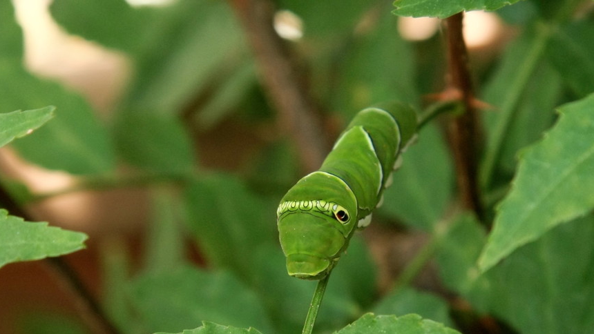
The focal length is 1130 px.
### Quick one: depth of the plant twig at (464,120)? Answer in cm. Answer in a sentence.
The distance between the camera and the plant twig at (464,120) comes out to 18.4 centimetres.

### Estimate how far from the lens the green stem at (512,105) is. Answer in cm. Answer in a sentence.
The green stem at (512,105) is at a depth of 20.4 centimetres.

